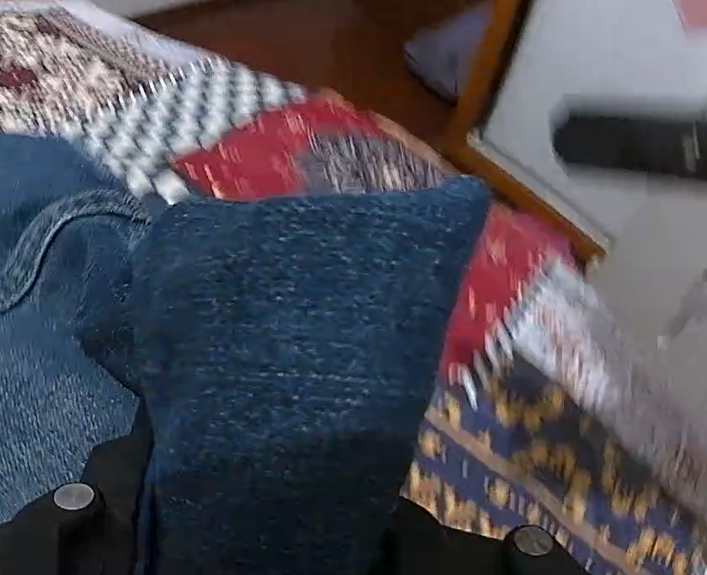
Operator: So is the bed @ [567, 444] further from the camera than 50 cm, would you say?
Robot: No
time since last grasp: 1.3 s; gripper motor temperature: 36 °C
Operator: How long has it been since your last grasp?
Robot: It has been 1.3 s since my last grasp.
Operator: Give me the depth of pixel [7, 54]. Reply in plain English.
Robot: Pixel [7, 54] sits about 34.9 cm away.
Operator: What's the range from the camera to pixel [116, 487]? Reply in plain English.
Robot: The camera is 7.2 cm from pixel [116, 487].
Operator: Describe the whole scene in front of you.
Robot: A piece of blue denim is held up in front of my black gripper, with more denim lying to the left. Beneath it is a patchwork-style cloth with patterned sections in several colours. Behind that are a reddish-brown floor, a white panel with a wooden edge and a blurry dark object at the right.
Operator: depth of pixel [236, 336]
Reply in plain English.
Robot: The depth is 7.2 cm.
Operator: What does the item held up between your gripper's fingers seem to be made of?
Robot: It seems to be made of denim fabric.
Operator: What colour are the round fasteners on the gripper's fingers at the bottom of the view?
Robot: Silver-grey
